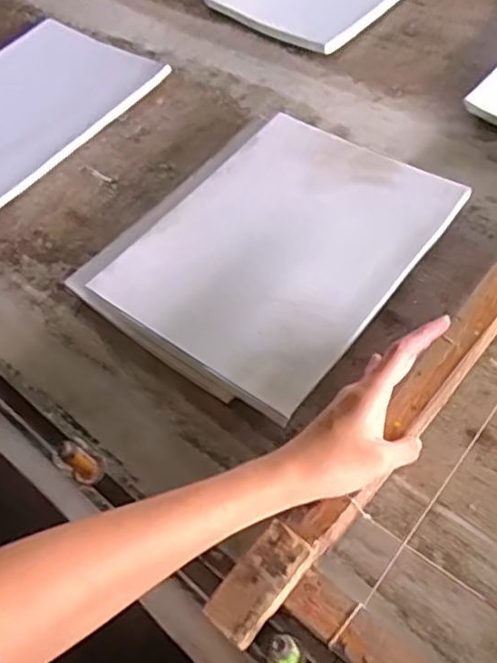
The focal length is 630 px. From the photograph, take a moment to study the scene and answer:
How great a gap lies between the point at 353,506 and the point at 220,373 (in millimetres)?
145

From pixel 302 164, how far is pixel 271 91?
0.572ft

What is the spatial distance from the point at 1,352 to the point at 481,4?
27.59 inches

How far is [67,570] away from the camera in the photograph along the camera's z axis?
33.3cm

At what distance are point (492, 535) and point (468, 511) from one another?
22mm

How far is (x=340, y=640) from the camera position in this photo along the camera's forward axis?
0.359m

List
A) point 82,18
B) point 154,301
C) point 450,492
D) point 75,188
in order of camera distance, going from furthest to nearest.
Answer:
point 82,18
point 75,188
point 154,301
point 450,492

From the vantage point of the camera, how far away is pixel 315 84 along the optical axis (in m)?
0.718

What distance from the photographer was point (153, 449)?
1.625 ft

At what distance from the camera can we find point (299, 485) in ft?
1.240

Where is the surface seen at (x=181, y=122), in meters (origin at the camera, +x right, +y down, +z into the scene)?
(-0.075, -0.237, 0.720)

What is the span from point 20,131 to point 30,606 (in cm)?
55.5

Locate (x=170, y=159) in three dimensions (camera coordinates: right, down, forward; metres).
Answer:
(-0.084, -0.187, 0.691)

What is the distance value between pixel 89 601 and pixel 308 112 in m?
0.551

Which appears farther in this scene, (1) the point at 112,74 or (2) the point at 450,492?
(1) the point at 112,74

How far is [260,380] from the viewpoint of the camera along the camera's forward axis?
479 millimetres

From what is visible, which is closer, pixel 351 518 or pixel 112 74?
pixel 351 518

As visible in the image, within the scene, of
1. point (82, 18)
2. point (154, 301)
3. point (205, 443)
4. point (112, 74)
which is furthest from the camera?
point (82, 18)

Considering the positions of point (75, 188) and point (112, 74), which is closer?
point (75, 188)

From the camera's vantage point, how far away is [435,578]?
416 mm

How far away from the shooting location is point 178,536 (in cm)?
35.5

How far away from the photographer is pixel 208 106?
0.729 m

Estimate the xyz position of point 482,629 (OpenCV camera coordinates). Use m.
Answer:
(0.149, 0.190, 0.395)
